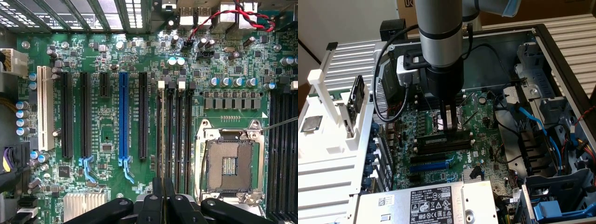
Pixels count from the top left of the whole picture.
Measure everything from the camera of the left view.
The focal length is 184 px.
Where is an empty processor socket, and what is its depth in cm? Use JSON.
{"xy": [230, 165], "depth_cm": 20.3}
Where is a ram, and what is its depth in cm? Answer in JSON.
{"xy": [161, 139], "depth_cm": 20.1}
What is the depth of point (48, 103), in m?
0.189
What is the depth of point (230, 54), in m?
0.199
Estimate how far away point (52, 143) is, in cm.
19.6
